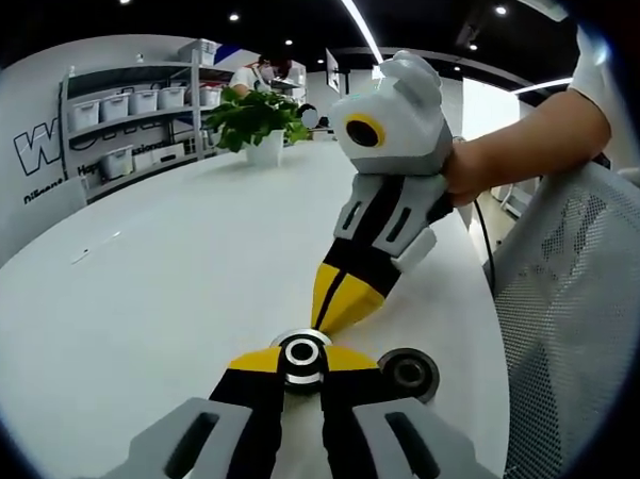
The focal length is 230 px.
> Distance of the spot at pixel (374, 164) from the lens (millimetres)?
158 mm
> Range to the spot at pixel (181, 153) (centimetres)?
207.7 cm
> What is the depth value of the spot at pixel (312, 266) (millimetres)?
231 mm
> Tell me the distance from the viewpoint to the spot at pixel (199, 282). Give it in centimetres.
20.3 cm
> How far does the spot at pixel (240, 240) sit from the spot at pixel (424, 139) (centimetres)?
24.1 cm
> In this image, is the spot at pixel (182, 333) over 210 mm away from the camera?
No
